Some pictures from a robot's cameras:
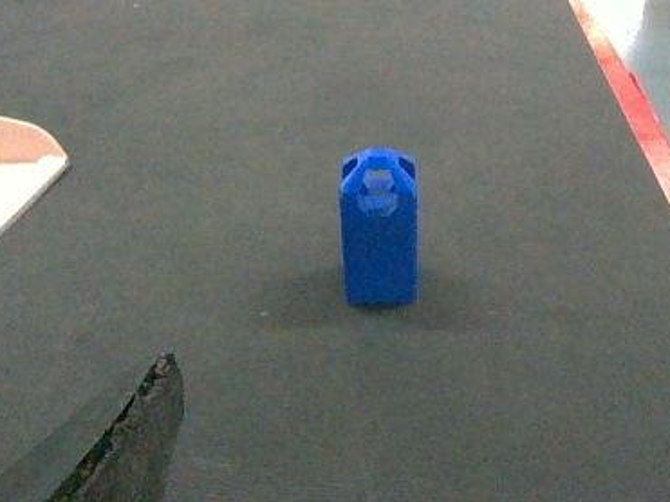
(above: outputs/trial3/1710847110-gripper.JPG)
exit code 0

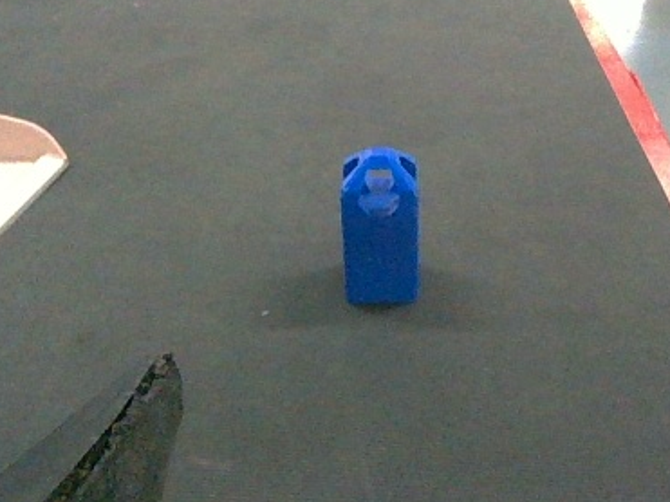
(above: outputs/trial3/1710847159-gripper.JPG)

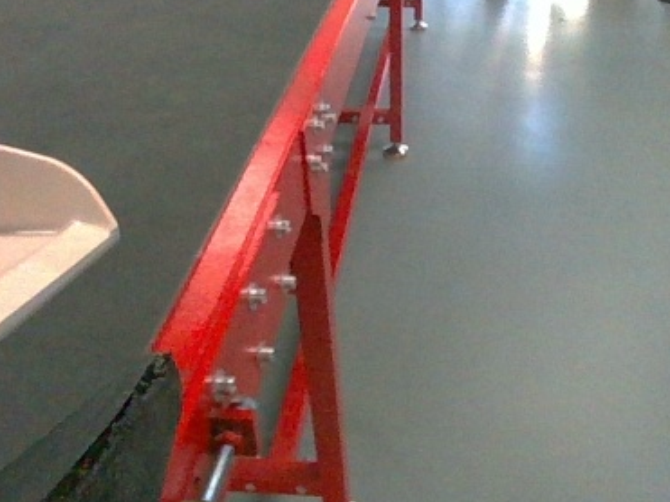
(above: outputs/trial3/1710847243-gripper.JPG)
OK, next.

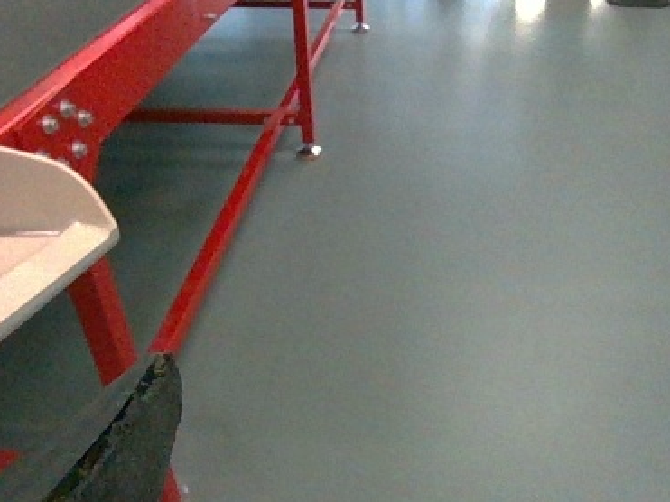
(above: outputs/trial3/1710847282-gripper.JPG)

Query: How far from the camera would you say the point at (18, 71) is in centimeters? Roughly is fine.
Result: 88 centimetres
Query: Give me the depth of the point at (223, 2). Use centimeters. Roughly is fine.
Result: 130 centimetres
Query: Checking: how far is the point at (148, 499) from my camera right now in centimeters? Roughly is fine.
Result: 9 centimetres
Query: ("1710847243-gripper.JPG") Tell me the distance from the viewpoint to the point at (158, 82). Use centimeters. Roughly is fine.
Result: 82 centimetres
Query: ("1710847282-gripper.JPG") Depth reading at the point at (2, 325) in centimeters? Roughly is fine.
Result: 26 centimetres
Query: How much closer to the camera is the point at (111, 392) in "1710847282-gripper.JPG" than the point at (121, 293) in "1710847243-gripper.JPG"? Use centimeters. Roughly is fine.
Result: 40 centimetres
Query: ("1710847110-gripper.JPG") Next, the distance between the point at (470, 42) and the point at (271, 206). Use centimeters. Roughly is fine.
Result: 46 centimetres
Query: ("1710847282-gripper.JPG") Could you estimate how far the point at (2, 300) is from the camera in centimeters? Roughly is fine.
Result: 26 centimetres
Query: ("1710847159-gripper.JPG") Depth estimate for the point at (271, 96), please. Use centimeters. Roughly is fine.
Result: 77 centimetres
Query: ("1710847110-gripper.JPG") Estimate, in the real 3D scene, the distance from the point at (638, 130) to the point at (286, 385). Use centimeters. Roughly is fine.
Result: 46 centimetres
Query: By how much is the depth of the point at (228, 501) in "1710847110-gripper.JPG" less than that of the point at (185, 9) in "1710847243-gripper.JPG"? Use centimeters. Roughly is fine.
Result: 70 centimetres
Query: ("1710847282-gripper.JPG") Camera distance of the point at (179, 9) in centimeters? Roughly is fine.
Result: 110 centimetres
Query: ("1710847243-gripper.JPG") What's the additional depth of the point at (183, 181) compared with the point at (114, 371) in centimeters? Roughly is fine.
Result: 19 centimetres
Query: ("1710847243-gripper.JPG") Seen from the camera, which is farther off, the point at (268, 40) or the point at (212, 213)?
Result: The point at (268, 40)
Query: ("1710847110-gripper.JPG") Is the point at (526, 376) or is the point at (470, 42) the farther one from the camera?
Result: The point at (470, 42)
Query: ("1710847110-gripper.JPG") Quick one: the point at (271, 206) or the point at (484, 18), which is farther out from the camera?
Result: The point at (484, 18)
